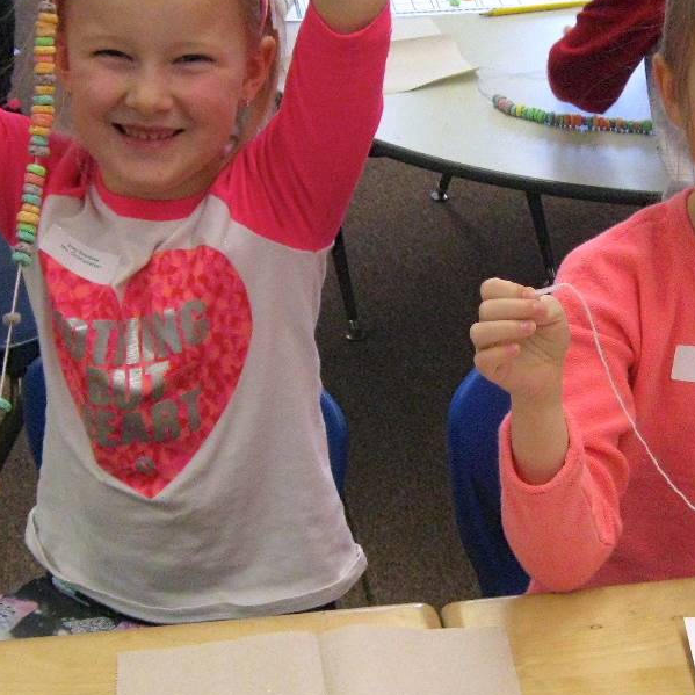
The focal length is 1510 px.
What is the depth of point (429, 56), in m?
2.07
